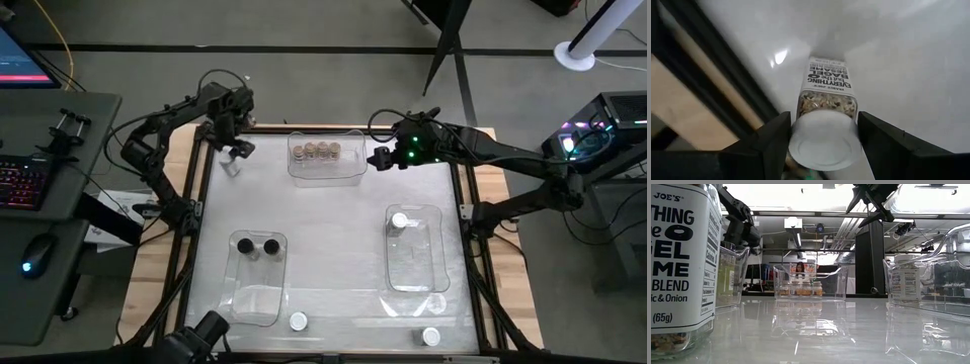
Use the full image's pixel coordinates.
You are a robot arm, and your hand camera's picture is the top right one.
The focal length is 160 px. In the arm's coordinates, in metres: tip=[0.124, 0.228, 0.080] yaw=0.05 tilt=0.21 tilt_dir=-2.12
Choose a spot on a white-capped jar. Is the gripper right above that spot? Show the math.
White-capped jar: at (826, 122)
Going straight down, the gripper lands at: (826, 119)
Error right in the image ≈ 0.000 m
Error up in the image ≈ 0.012 m
Image right, in the arm's axes = (cos(yaw), sin(yaw)) = (cos(0.05), sin(0.05)) = (0.999, 0.050)
Image up, in the arm's axes = (-sin(yaw), cos(yaw)) = (-0.050, 0.999)
Move = error right × image right + error up × image up = 0.000 × (0.999, 0.050) + 0.012 × (-0.050, 0.999) = (-0.001, 0.012) m
Goal = tip + move = (0.124, 0.228) + (-0.001, 0.012) = (0.123, 0.240) m
Distance to move = √((-0.001)² + 0.012²) = 0.012 m
Lined up (within 0.02 m)? 0.012 < 0.02, so yes
